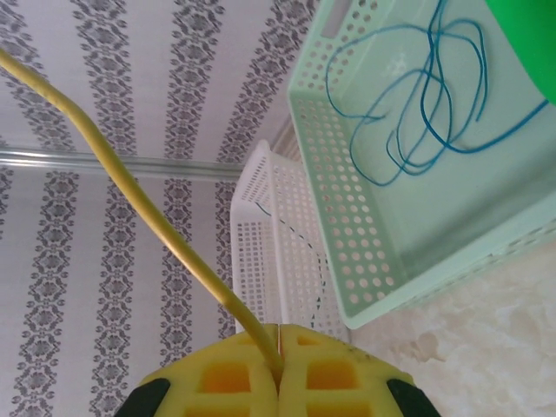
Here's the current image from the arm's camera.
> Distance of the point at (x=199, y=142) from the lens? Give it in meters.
0.825
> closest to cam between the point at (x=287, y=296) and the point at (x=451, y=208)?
point at (x=451, y=208)
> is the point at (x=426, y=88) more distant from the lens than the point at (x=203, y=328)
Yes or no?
no
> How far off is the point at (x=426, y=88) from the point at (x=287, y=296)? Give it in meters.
0.272
